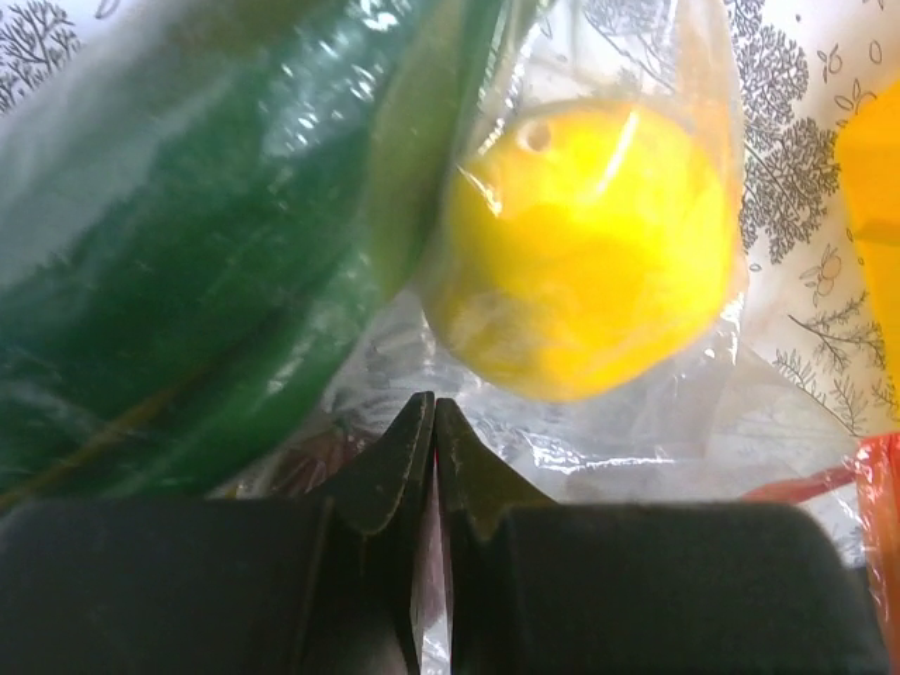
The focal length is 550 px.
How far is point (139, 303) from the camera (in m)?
0.133
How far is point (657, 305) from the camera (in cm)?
13.2
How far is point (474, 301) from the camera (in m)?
0.137
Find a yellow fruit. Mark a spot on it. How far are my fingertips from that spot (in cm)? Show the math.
Where the fingertips would meet: pixel (434, 409), depth ≈ 14.9 cm
Yellow fruit: pixel (582, 260), depth ≈ 12.4 cm
Forward = object depth − fingertip depth = 12.4 − 14.9 = -2.5 cm
Right of the fingertips ≈ 3.4 cm
Down from the fingertips ≈ -3.6 cm
Total distance = √(forward² + right² + down²) = √((-2.5)² + 3.4² + (-3.6)²) = 5.5 cm
